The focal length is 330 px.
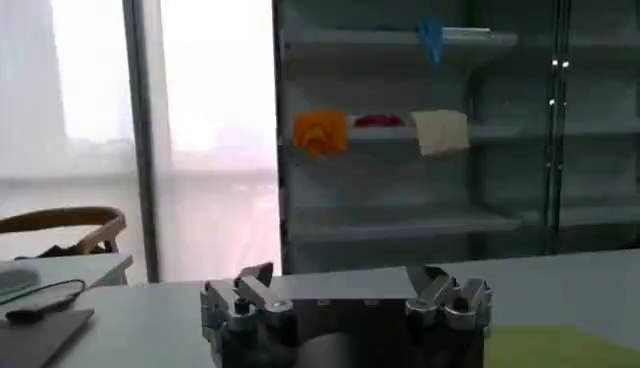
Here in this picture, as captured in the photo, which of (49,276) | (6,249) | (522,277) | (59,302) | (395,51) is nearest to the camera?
(59,302)

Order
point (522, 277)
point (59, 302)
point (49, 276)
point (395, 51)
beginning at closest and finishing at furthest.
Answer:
point (59, 302) → point (522, 277) → point (49, 276) → point (395, 51)

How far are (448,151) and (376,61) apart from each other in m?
0.52

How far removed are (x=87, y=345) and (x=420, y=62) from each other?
1.51 meters

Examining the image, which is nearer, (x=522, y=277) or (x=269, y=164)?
(x=522, y=277)

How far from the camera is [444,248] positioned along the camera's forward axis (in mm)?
1619

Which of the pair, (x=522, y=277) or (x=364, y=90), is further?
(x=364, y=90)

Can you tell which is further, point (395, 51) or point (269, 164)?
point (269, 164)

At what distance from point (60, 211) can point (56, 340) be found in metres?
1.49

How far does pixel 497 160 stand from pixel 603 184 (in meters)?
0.67

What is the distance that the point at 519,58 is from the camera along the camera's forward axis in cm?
156.5

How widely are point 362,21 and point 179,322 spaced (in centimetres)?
145.3

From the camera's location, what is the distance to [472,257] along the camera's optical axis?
1.64 meters

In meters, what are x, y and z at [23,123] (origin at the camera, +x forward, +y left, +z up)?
(1.608, 1.460, 0.317)

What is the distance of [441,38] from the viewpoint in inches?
46.97

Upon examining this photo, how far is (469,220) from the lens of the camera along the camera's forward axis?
1290 millimetres

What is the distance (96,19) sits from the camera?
1.58 metres

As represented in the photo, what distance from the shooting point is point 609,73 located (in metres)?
1.68

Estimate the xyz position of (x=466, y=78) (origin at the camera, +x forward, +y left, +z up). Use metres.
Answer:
(1.582, -0.701, 0.528)

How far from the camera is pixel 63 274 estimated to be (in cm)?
65.6

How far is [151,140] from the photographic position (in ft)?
5.46

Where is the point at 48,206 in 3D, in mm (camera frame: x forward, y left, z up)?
(1663, 1386, -93)

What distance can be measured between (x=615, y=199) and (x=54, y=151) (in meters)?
2.83
